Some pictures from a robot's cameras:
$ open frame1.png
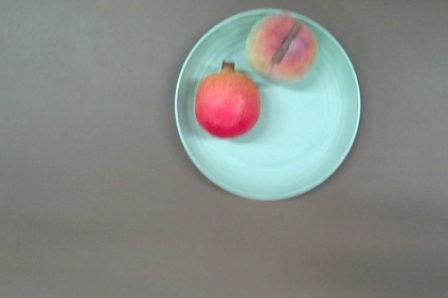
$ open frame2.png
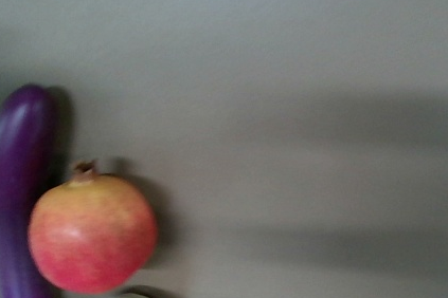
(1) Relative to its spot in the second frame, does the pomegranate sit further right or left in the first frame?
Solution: Right
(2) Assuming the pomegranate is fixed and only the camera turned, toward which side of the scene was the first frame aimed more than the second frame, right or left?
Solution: Left
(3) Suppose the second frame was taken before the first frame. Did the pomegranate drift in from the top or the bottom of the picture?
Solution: The bottom
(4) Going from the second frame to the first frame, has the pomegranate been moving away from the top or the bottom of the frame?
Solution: The bottom
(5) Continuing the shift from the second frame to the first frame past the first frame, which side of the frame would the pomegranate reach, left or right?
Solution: Right
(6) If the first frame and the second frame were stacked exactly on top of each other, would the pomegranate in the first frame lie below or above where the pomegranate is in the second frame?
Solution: Above
